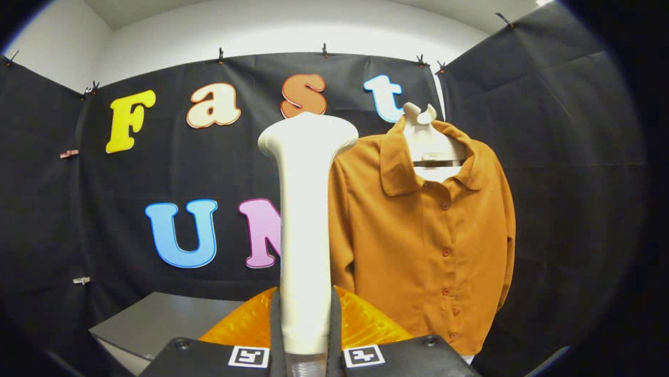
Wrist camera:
Q1. Estimate the distance that separates the steamer at [305, 209] and pixel [331, 230]. In centimeters, please. Just the number.
A1. 26.2

Q2. Distance of the steamer at [305, 209] from the lens? In centimeters, please. Just the number.
A2. 13.5

Q3. Tell me the distance between pixel [502, 199] and pixel [351, 35]. In centimeters, please. Just the number.
A3. 123.9

Q4. Measure the straight-line distance from pixel [305, 172] to pixel [206, 226]. In centimeters, please. Just the number.
A4. 84.3

Q5. Looking at this photo, is pixel [162, 206] farther from the camera than pixel [305, 172]?
A5. Yes

Q6. Pixel [351, 35] is how far from the camera? In centimeters, please. Just the number.
A6. 108.0

Q7. Quick check: how far is pixel [108, 144] from pixel [162, 206]? In centimeters, please. Just the number.
A7. 46.2

